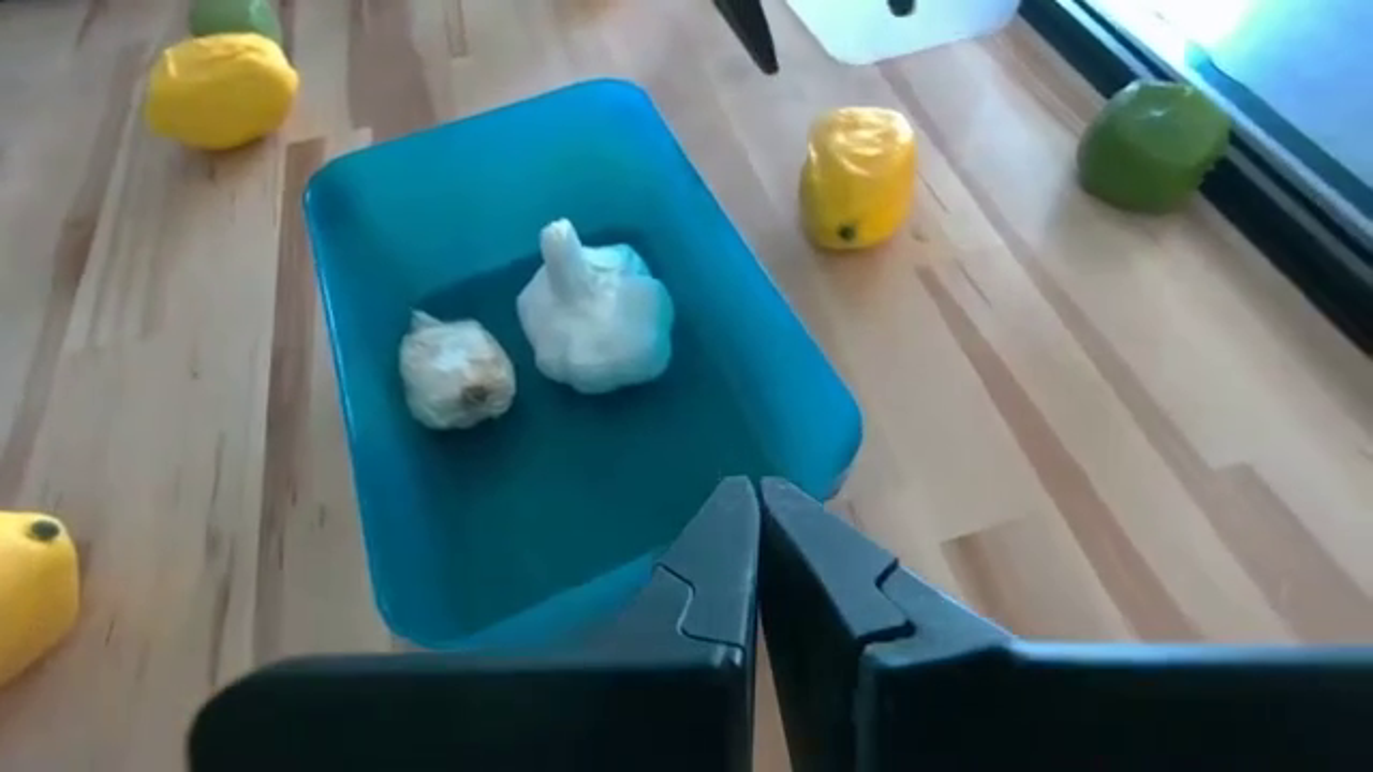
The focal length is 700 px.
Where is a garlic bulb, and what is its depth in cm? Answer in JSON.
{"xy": [455, 363], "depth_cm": 22.9}
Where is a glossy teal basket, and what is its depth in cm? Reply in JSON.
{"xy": [526, 507], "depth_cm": 23.9}
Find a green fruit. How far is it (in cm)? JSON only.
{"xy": [1155, 138], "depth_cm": 28.0}
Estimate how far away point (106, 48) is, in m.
0.415
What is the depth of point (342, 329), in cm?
21.2
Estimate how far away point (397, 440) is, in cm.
22.5
